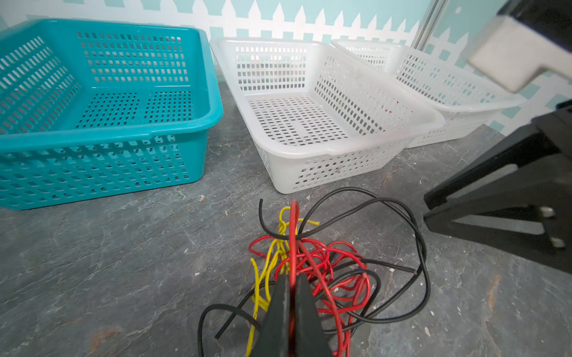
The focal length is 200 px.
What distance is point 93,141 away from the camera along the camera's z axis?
0.516 ft

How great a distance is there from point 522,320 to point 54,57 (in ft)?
2.360

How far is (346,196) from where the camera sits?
296mm

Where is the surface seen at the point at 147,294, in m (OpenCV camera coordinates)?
(-0.129, 0.104, 0.181)

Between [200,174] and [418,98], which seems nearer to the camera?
[200,174]

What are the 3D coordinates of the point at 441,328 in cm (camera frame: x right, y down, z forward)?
(14.5, 14.1, 19.3)

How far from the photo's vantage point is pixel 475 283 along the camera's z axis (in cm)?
22.8

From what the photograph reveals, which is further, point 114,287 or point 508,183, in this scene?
point 114,287

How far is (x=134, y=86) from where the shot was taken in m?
0.412

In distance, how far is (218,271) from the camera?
201 mm

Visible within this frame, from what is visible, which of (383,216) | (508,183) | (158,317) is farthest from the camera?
(383,216)

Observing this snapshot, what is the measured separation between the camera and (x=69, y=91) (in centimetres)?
34.3

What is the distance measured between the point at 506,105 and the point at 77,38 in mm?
757

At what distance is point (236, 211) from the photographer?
9.90 inches

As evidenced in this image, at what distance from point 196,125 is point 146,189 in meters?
0.129

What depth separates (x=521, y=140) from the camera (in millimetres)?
128

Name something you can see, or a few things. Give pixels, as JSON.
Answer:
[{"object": "red cable", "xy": [293, 235]}]

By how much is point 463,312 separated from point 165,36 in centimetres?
60.3
